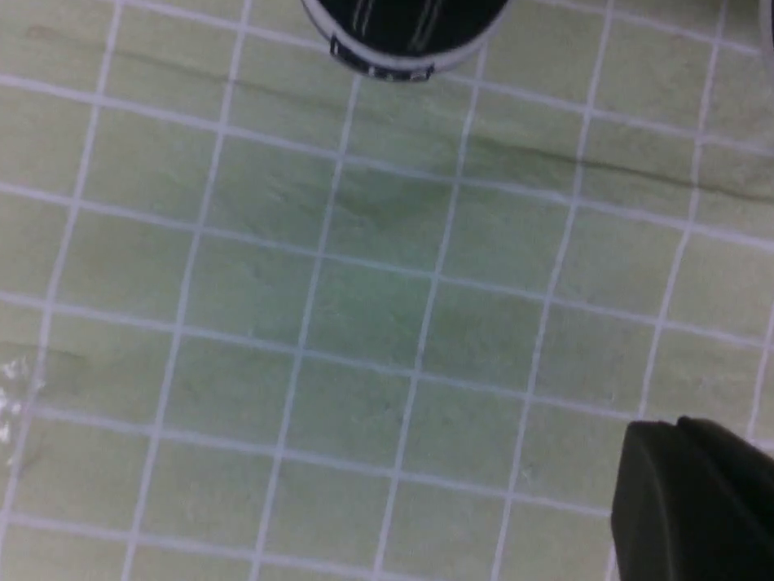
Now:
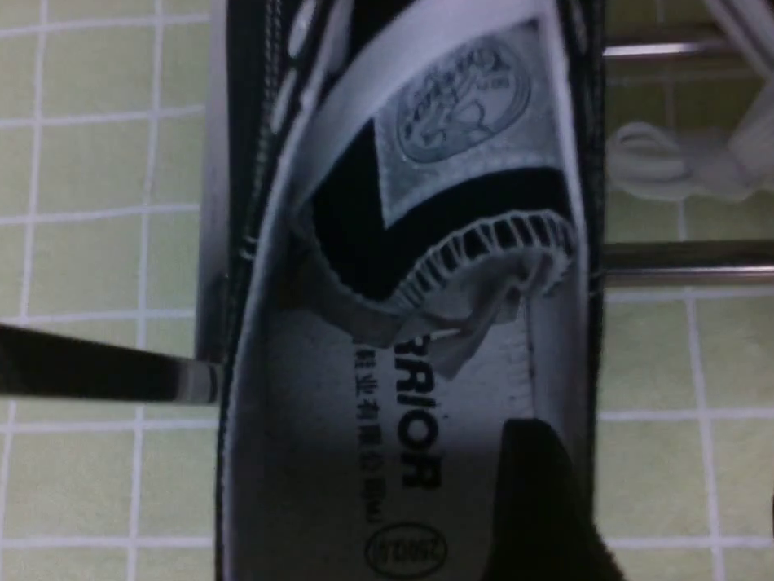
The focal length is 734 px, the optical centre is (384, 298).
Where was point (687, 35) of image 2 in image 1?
out of view
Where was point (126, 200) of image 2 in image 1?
out of view
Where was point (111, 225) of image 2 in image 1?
out of view
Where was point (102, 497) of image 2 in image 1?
out of view
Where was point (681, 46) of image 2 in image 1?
out of view
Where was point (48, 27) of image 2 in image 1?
out of view
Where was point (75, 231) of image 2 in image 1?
out of view
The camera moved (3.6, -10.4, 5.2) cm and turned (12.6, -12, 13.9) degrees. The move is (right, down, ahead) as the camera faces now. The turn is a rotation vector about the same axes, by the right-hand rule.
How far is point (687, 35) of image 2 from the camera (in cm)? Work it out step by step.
Match in image 1: out of view, so can't triangulate
Estimated depth: about 26.7 cm
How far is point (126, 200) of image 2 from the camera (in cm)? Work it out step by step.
Match in image 1: out of view, so can't triangulate
Estimated depth: about 29.0 cm
